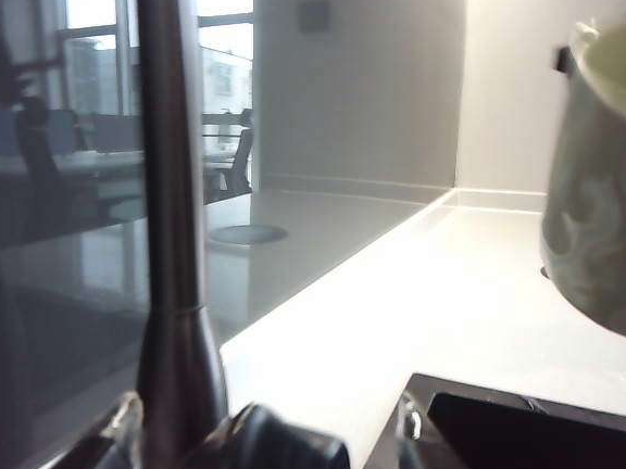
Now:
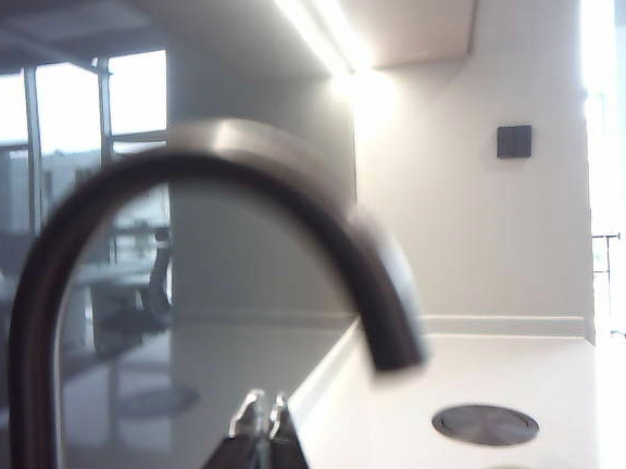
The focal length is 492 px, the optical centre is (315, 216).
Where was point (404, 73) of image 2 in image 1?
out of view
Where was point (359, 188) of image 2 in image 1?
[466, 45]
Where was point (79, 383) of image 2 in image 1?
hidden
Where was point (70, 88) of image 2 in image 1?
out of view
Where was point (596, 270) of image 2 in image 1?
out of view
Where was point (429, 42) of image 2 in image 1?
out of view
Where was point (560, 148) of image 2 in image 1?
out of view
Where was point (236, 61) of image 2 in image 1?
out of view
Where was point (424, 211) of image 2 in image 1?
[541, 72]
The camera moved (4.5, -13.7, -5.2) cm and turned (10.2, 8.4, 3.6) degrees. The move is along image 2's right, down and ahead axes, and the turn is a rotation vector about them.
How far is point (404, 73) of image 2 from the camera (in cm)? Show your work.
In image 1: out of view, so can't triangulate
Depth by eye ≈ 136.4 cm
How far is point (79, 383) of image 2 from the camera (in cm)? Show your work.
In image 1: hidden, so can't triangulate
Depth by eye ≈ 39.4 cm
